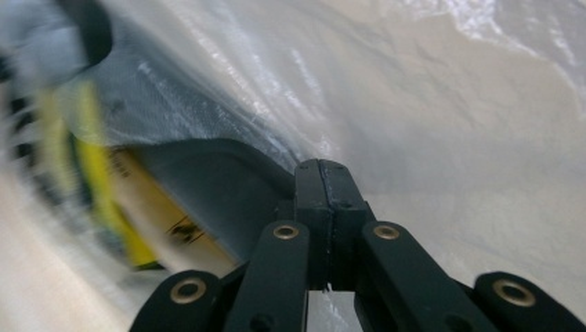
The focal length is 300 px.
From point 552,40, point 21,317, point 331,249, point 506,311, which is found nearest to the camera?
point 506,311

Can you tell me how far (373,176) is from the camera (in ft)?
0.61

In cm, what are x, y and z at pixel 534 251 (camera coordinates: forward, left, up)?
(15.9, -12.9, -4.6)

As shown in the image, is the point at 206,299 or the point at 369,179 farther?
the point at 369,179

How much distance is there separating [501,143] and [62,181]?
0.26 metres

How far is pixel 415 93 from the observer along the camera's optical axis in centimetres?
19.2

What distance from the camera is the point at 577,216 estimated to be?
0.16 meters

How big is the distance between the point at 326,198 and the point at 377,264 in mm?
25

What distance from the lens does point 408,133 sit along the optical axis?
0.609 ft

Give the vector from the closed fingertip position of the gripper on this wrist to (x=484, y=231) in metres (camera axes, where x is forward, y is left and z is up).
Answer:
(0.054, -0.098, -0.030)

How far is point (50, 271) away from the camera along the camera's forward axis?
0.16 metres

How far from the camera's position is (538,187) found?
172 millimetres

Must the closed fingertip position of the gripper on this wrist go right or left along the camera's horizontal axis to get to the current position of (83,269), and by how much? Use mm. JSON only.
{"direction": "left", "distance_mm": 121}

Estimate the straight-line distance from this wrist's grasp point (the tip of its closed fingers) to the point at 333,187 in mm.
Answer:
23

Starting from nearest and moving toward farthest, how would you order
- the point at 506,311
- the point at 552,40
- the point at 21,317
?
the point at 506,311 → the point at 21,317 → the point at 552,40

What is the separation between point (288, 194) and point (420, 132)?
3.75 inches

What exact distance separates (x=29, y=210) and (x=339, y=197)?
0.19 metres

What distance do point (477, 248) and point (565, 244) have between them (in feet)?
0.15

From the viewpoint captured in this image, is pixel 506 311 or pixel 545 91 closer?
pixel 506 311

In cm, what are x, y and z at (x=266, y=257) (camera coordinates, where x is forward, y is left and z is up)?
(6.3, 0.6, -1.9)

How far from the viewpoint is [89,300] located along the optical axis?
0.15 m

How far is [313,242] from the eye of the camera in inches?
3.10

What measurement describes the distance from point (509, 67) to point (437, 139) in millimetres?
71

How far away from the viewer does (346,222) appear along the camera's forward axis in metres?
0.08

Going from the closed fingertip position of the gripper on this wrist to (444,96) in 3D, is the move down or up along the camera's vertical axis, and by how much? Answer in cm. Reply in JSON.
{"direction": "up", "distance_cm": 5.1}

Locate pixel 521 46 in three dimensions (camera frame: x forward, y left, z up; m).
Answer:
(0.198, -0.152, 0.079)
